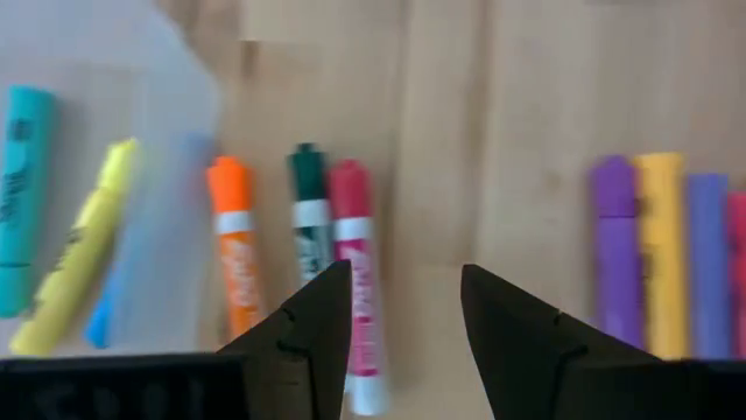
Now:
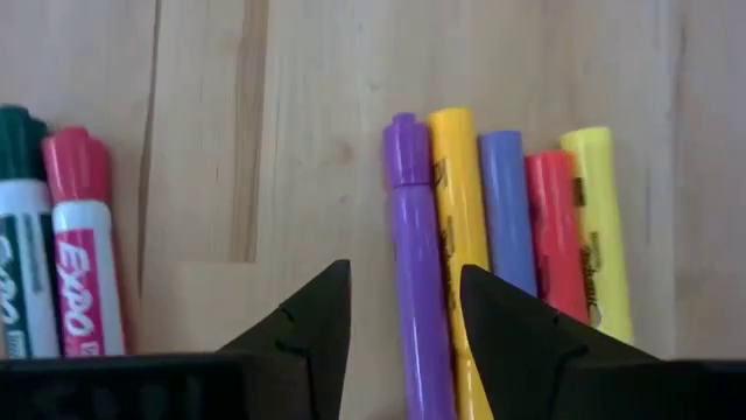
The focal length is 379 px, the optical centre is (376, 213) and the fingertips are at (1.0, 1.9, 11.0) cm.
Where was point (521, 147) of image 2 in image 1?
[726, 189]
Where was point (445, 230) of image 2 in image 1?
[646, 255]
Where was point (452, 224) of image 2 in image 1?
[656, 251]
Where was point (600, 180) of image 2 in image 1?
out of view
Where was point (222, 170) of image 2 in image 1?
[451, 193]
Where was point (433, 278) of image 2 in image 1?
[631, 294]
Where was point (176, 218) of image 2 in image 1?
[416, 228]
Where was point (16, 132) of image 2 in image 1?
[312, 164]
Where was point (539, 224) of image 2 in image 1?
[739, 257]
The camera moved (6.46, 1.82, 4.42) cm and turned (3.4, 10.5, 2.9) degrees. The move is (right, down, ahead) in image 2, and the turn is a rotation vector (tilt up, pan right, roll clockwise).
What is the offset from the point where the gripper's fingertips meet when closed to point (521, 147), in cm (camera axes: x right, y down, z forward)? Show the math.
In image 1: (726, 189)
Lens distortion: small
Without the rotation = (726, 189) rotated by (-3.4, -10.5, -2.9) degrees = (613, 200)
Disparity in x = 613 - 521 = 92 px
Pixels from centre = 613 - 376 = 237 px
Depth = (focal length · move right - pixels from centre · move ahead) / disparity = (379 · 6.46 - 237 · 4.42) / 92 = (2448.34 - 1047.54) / 92 = 1400.8 / 92 = 15.2 cm
Right of the camera = (x - centre x) · depth / focal length = (521 - 376) · 15.2 / 379 = 5.8 cm
Down from the camera = (y - centre y) · depth / focal length = (147 - 213) · 15.2 / 379 = -2.6 cm
From the fingertips = (right, down, depth) - fingertips = (5.8, -2.6, 15.2) - (1.0, 1.9, 11.0) = (4.8, -4.5, 4.2) cm
Between the fingers? no
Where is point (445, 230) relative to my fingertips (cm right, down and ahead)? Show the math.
In image 1: (646, 255)
Lens distortion: small
Without the rotation = (646, 255) rotated by (-3.4, -10.5, -2.9) degrees = (556, 262)
Disparity in x = 556 - 445 = 111 px
Pixels from centre = 556 - 376 = 180 px
Depth = (focal length · move right - pixels from centre · move ahead) / disparity = (379 · 6.46 - 180 · 4.42) / 111 = (2448.34 - 795.6) / 111 = 1652.74 / 111 = 14.9 cm
Right of the camera = (x - centre x) · depth / focal length = (445 - 376) · 14.9 / 379 = 2.7 cm
Down from the camera = (y - centre y) · depth / focal length = (230 - 213) · 14.9 / 379 = 0.7 cm
From the fingertips = (right, down, depth) - fingertips = (2.7, 0.7, 14.9) - (1.0, 1.9, 11.0) = (1.7, -1.2, 3.9) cm
Between the fingers? no
